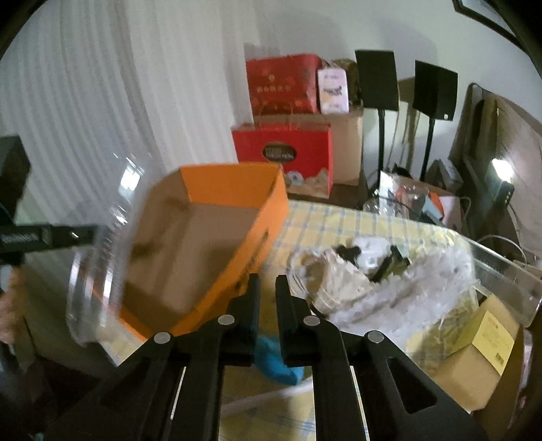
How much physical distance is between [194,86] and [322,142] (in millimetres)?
386

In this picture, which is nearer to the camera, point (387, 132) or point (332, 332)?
point (332, 332)

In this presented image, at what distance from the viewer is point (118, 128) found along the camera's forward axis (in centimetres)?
34.4

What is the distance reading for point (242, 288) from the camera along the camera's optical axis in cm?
23.7

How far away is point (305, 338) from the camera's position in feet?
0.239

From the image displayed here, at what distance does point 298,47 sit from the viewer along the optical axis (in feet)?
2.279

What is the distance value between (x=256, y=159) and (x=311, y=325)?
66.7 centimetres

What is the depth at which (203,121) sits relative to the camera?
47.7 centimetres

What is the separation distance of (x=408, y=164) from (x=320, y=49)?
2.326ft

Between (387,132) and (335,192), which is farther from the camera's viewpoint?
(387,132)

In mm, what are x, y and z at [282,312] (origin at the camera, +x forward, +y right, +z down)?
(93, 8, 41)

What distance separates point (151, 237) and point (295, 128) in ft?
1.605

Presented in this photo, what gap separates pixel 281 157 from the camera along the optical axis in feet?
2.114

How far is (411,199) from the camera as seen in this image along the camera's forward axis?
565 millimetres

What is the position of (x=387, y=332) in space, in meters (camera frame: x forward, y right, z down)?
(0.137, 0.103, 0.091)

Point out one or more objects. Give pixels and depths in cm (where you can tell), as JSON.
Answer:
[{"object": "small cardboard box", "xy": [474, 353]}, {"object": "clear box", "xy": [508, 282]}, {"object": "white cable", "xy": [301, 268]}, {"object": "checked yellow cloth", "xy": [339, 221], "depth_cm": 34.2}, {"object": "tray", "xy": [98, 271]}]

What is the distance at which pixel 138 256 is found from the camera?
1.141 feet

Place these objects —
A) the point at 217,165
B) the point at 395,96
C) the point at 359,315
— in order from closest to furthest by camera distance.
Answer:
the point at 359,315, the point at 217,165, the point at 395,96
